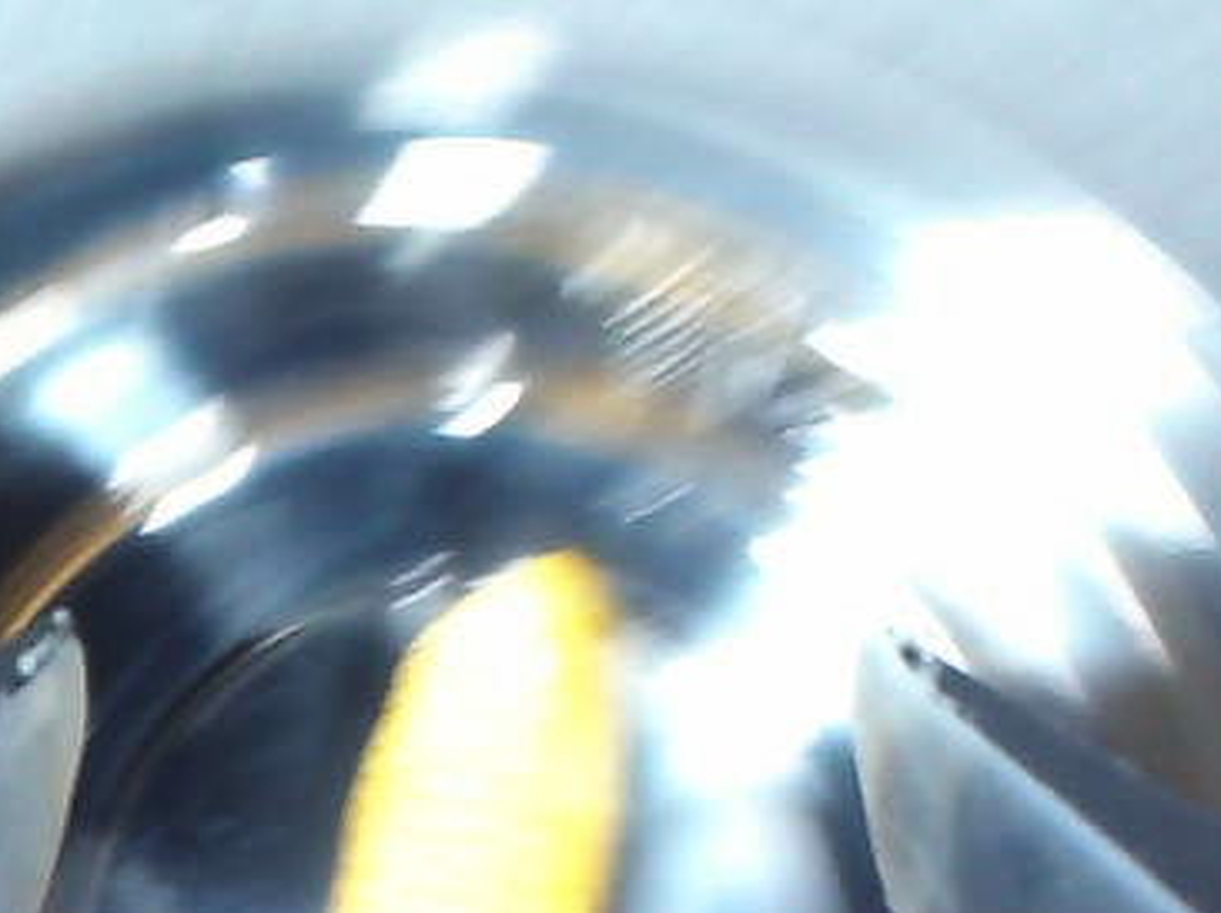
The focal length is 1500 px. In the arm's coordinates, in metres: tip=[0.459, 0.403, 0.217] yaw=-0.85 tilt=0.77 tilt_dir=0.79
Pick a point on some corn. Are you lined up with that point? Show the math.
Corn: at (483, 854)
Spot straight below the gripper: (542, 868)
Error right in the image ≈ -0.009 m
Error up in the image ≈ 0.002 m
Image right, in the arm's axes = (cos(yaw), sin(yaw)) = (cos(-0.85), sin(-0.85)) = (0.660, -0.751)
Image up, in the arm's axes = (-sin(yaw), cos(yaw)) = (0.751, 0.660)
Move = error right * image right + error up * image up = -0.009 * (0.660, -0.751) + 0.002 * (0.751, 0.660) = (-0.004, 0.008) m
Goal = tip + move = (0.459, 0.403) + (-0.004, 0.008) = (0.455, 0.411) m
Distance to move = sqrt((-0.004)^2 + 0.008^2) = 0.009 m
Lined up (within 0.02 m)? 0.009 < 0.02, so yes
